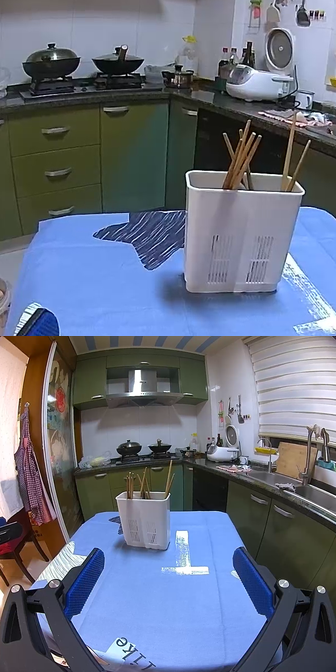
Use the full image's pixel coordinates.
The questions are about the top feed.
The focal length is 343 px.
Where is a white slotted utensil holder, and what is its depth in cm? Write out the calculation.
Position in the image: (242, 232)
Opposite edges: (185, 231), (292, 233)
Apparent size = √((292 − 185)² + (233 − 231)²) = 107 px
Physical size ≈ 13.7 cm
Distance from the camera = focal length × physical size / apparent size = 343 × 13.7 / 107 = 43.9 cm
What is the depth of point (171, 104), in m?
1.79
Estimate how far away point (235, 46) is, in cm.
194.8
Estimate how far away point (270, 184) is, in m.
0.46
